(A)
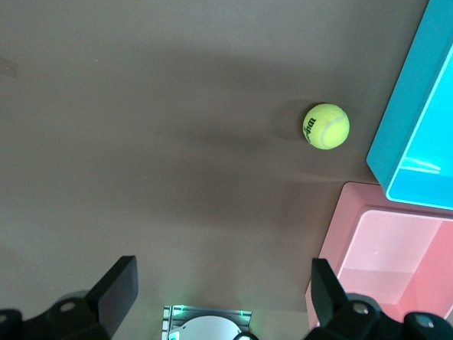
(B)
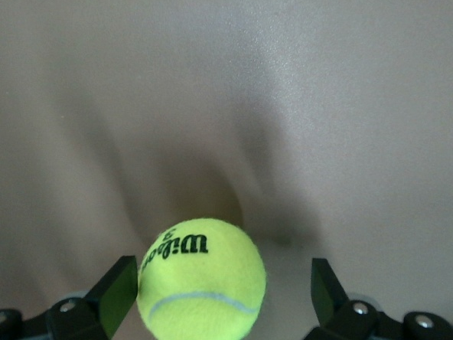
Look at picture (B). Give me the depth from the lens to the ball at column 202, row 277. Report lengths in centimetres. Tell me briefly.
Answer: 13.3 cm from the camera.
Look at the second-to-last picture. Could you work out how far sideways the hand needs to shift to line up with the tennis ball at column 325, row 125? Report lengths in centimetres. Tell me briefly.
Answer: 12.3 cm to the right or so.
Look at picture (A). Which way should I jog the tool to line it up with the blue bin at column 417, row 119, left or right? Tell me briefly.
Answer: Right, judging by the image.
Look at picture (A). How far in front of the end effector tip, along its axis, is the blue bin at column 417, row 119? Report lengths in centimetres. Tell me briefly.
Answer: Around 22.4 cm to go.
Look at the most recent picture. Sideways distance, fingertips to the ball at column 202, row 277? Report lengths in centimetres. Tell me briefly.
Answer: 0.9 cm to the left, more or less.
